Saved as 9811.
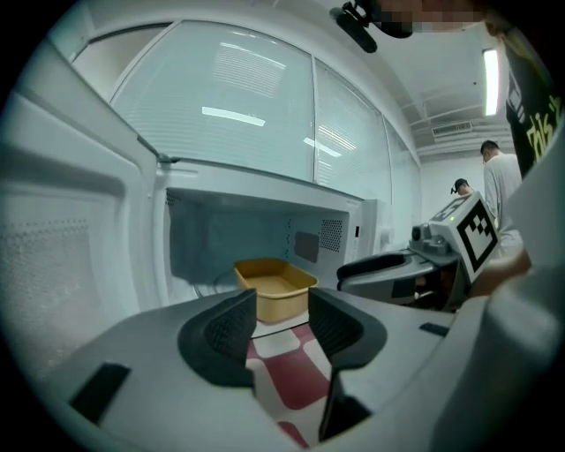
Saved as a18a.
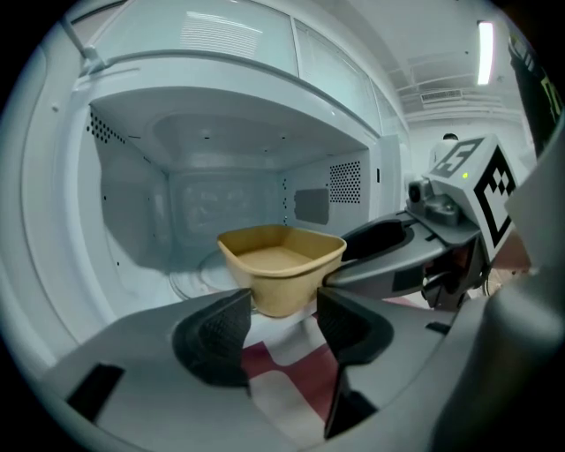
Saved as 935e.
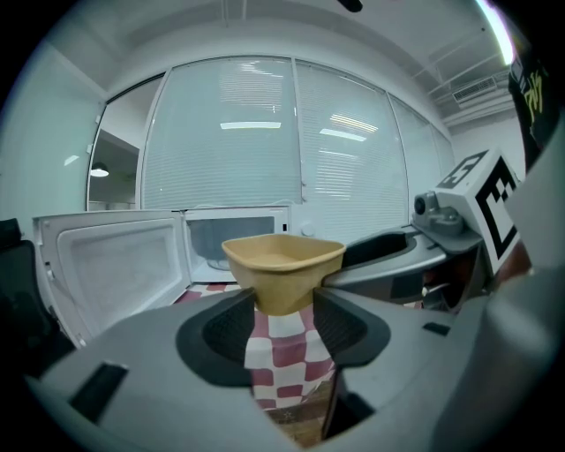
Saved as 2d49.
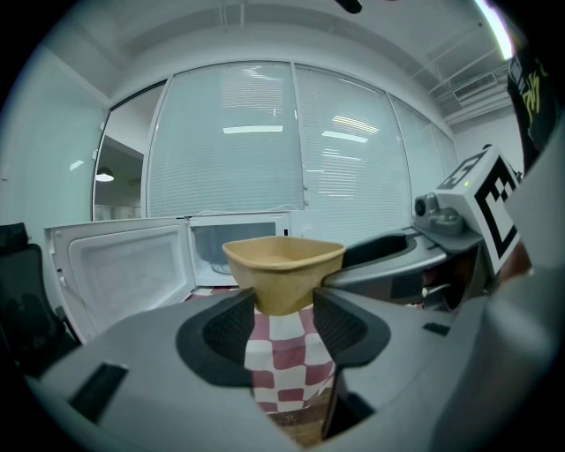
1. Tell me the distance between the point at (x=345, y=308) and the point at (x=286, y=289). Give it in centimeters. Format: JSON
{"estimate_cm": 5.2}
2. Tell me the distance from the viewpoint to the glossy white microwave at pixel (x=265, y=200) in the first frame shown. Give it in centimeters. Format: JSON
{"estimate_cm": 17.4}
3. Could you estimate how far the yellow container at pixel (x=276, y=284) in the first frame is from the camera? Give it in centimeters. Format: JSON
{"estimate_cm": 27.5}
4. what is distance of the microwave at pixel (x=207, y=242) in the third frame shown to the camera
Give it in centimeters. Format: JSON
{"estimate_cm": 56.8}
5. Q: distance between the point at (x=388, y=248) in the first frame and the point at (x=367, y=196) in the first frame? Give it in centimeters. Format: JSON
{"estimate_cm": 85.3}
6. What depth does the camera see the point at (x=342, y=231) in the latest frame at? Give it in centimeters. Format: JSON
{"estimate_cm": 88.3}
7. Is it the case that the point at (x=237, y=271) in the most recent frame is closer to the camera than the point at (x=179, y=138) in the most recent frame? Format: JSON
{"estimate": true}
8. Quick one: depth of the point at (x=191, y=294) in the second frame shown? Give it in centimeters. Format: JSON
{"estimate_cm": 12.2}
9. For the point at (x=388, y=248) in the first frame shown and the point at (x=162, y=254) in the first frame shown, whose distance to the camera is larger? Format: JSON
{"estimate": "point at (x=388, y=248) in the first frame shown"}
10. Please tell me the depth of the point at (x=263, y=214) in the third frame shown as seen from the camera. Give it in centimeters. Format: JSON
{"estimate_cm": 39.5}
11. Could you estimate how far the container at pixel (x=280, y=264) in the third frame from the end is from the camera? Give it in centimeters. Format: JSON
{"estimate_cm": 14.8}
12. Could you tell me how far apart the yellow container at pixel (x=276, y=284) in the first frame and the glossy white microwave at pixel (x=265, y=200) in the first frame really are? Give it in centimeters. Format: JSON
{"estimate_cm": 19.2}
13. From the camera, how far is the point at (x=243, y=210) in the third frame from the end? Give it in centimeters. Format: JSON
{"estimate_cm": 34.7}
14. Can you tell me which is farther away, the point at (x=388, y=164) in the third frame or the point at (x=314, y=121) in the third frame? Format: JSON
{"estimate": "point at (x=388, y=164) in the third frame"}
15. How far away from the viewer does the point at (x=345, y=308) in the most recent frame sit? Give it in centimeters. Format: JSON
{"estimate_cm": 6.9}
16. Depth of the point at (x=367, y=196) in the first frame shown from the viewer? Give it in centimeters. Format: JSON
{"estimate_cm": 95.1}
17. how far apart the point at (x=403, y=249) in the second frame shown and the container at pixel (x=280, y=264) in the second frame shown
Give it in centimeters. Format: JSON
{"estimate_cm": 11.8}
